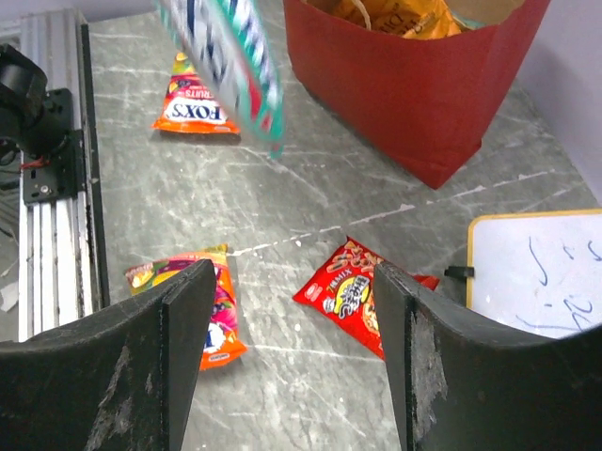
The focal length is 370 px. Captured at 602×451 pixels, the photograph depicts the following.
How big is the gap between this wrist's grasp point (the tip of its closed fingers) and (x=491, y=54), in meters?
0.320

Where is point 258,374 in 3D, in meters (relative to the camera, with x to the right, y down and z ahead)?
(-0.060, 0.182, 0.441)

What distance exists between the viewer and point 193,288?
11.6 cm

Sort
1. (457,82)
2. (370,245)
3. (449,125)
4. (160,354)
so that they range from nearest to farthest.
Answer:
(160,354) → (457,82) → (449,125) → (370,245)

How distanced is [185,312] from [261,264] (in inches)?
15.27

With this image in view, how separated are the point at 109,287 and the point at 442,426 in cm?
49.2

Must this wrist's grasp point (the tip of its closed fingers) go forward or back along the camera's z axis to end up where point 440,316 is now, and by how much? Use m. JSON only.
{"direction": "back", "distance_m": 0.062}

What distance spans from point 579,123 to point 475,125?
8.88 inches

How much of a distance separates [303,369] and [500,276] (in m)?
0.265

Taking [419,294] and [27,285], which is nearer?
[419,294]

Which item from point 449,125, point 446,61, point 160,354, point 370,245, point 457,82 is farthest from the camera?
point 370,245

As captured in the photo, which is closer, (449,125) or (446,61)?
(446,61)

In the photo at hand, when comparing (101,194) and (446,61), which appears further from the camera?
(101,194)

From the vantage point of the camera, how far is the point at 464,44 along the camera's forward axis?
327 mm

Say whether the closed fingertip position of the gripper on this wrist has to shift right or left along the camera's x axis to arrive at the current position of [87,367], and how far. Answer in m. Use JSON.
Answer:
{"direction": "left", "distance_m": 0.032}

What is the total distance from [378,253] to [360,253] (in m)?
0.045

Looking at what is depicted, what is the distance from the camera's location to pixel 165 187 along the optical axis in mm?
536

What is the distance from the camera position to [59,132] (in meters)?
0.536

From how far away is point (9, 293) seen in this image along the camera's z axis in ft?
3.898

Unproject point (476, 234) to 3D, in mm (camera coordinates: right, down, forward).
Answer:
(221, 15, 484)

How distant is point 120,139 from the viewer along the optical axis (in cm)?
56.7

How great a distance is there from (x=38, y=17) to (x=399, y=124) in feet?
2.237

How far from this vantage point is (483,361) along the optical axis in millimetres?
62

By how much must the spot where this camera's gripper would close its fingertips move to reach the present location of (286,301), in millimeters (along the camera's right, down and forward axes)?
(-25, 84, 327)

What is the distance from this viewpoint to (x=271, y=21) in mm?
676

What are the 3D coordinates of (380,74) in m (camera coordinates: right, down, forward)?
(0.074, -0.153, 0.379)

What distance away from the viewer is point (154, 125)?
0.560 m
